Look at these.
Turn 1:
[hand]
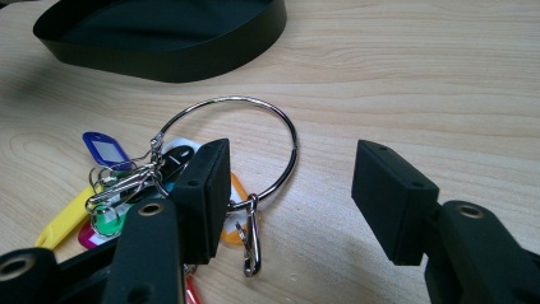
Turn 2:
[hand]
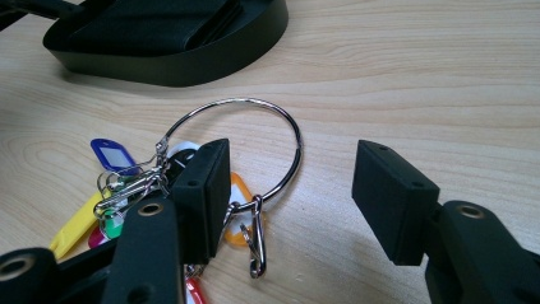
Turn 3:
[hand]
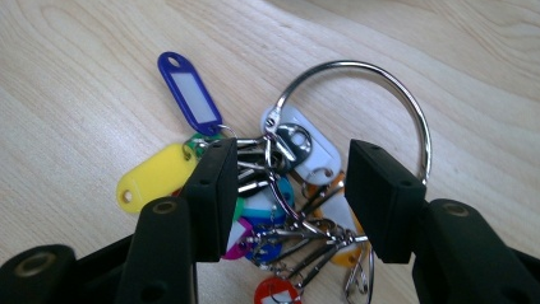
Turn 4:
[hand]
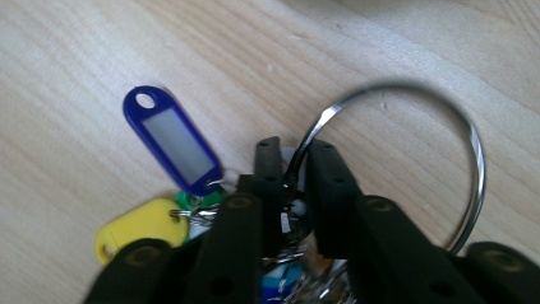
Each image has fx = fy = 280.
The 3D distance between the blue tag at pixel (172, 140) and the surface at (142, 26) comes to 4.7 centimetres.
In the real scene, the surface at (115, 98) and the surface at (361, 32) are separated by 10.1 centimetres, point to point.
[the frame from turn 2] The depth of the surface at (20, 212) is 18.7 centimetres.
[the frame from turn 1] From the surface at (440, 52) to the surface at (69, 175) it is 26.3 centimetres.
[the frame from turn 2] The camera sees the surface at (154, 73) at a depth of 22.5 centimetres.
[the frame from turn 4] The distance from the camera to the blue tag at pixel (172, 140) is 10.4 centimetres.
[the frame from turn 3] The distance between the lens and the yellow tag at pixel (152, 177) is 13.6 centimetres.
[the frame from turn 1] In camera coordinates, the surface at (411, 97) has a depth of 16.6 centimetres.
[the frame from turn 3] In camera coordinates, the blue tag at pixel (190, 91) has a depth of 13.6 centimetres.
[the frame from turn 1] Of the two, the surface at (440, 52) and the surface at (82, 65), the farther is the surface at (82, 65).
